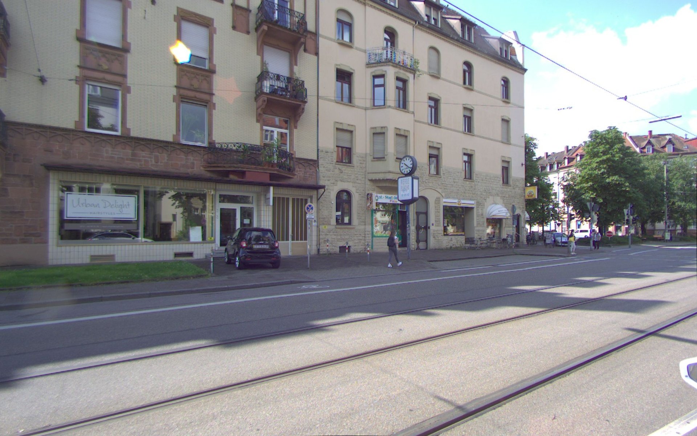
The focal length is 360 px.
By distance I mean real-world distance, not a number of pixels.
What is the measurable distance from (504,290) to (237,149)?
13.6 m

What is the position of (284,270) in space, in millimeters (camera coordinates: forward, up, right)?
(12862, -1714, -2395)

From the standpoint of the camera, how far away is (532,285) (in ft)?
31.1

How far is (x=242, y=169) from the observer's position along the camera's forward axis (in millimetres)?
16992

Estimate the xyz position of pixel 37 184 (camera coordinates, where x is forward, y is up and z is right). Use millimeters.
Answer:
(13298, 1280, -11660)

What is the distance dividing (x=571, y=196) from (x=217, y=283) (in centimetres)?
4867

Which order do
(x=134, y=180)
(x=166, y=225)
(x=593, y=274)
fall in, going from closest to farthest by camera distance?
(x=593, y=274) < (x=134, y=180) < (x=166, y=225)

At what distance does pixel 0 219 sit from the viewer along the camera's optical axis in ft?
41.7

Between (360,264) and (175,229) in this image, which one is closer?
(360,264)

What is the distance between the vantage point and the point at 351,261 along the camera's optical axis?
52.0ft

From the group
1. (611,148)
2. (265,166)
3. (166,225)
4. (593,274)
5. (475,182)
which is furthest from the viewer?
(611,148)

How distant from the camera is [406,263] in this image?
16.2 meters

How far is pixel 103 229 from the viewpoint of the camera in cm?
1723

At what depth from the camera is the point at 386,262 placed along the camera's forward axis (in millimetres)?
15819

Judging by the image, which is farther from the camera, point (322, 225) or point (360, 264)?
point (322, 225)

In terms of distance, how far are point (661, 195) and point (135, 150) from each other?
61192 mm

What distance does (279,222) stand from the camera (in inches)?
750

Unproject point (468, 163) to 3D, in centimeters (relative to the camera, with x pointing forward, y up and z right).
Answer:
(2824, 432, 927)

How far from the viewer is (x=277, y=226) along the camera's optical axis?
18.9 meters

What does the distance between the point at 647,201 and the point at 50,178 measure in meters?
56.7

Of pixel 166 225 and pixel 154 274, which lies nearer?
pixel 154 274

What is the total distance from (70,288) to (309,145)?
13125mm

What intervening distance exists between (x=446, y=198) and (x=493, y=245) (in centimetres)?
533
